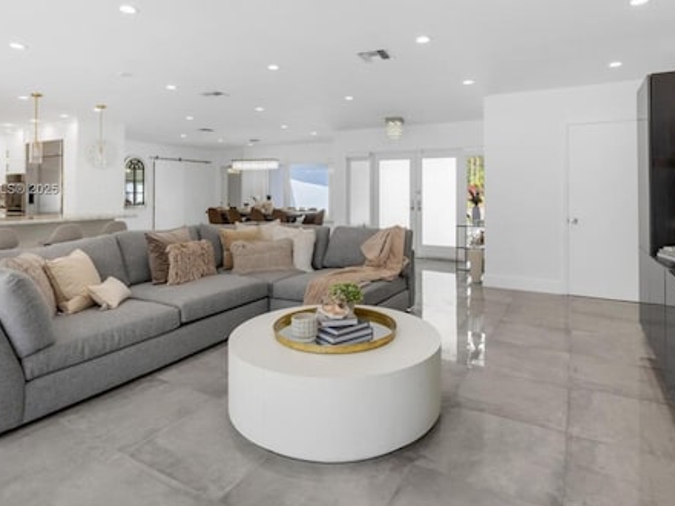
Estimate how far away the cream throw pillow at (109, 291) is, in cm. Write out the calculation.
Opposite edges: (93, 301), (126, 284)
Actual span: about 26.6 cm
Apparent span = sqrt((126 - 93)^2 + (301 - 284)^2) = 37 px
Focal length: about 430 px
Distance from the camera = focal length * actual span / apparent span = 430 * 26.6 / 37 = 309.1 cm
